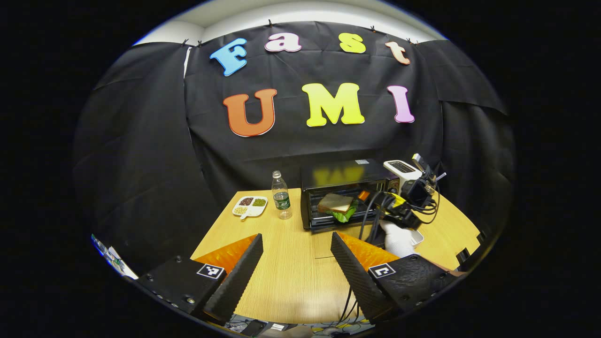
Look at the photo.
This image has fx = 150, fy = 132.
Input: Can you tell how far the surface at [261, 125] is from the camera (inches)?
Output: 31.1
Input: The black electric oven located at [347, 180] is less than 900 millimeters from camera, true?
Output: Yes.
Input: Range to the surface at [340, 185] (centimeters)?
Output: 42.3
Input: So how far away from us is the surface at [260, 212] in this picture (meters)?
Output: 0.604
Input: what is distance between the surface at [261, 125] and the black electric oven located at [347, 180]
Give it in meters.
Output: 0.599
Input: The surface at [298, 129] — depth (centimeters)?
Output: 81.3
